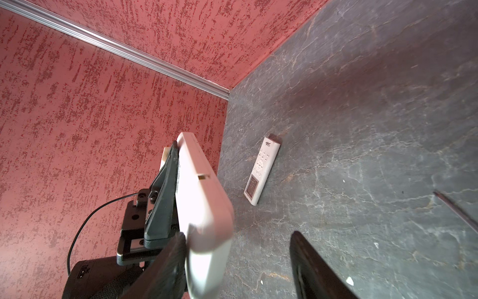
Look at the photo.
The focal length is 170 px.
**The white remote control near (269, 148) within 70 cm of the fingers' ends? Yes or no?**
yes

